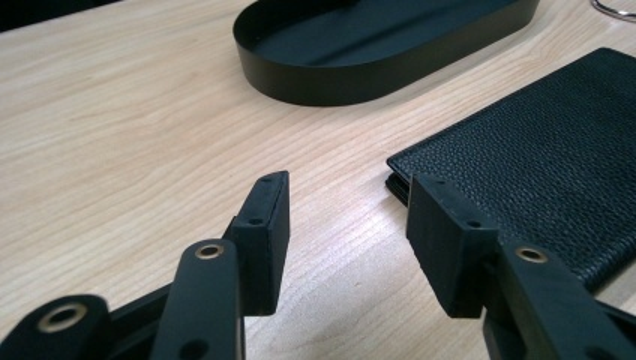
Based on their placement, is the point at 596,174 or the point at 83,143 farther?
the point at 83,143

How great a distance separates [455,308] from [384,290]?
64 millimetres

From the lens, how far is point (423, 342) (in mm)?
124

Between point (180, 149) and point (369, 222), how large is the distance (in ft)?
0.423

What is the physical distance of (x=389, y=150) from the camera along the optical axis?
19.4 cm

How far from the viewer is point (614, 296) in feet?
0.429

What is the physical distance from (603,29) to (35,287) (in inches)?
16.98

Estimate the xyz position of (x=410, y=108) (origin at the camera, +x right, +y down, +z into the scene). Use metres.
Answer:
(0.062, -0.048, 0.220)

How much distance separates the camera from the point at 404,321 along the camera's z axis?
0.129 m

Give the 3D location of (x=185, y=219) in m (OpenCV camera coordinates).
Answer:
(-0.070, 0.021, 0.170)

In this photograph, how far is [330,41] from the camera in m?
0.291

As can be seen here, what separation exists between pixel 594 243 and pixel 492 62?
0.568 ft

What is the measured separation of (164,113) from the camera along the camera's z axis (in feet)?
0.772

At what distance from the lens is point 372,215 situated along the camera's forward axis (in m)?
0.165

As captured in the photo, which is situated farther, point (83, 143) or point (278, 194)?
point (83, 143)

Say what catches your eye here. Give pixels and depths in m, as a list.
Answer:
- black oval tray (375,45): 0.279 m

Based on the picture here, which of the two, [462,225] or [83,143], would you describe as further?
[83,143]

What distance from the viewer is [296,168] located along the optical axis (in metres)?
0.190
